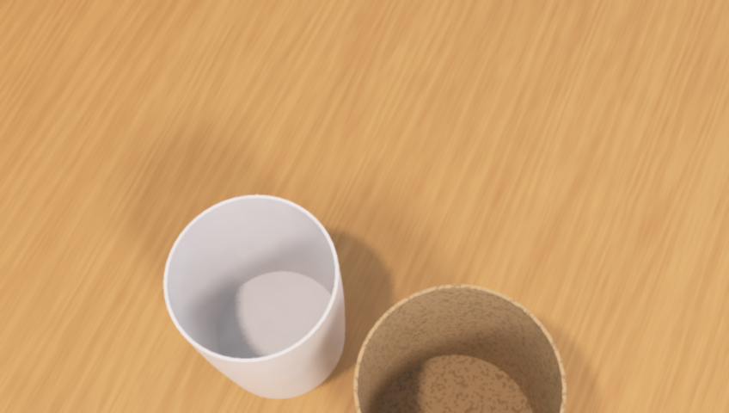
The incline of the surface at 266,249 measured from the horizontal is 86°.
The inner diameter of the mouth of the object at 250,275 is 7cm.
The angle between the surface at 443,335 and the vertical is 1°.
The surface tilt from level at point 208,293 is 86°.
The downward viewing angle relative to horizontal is 67°.
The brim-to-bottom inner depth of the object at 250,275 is 8cm.
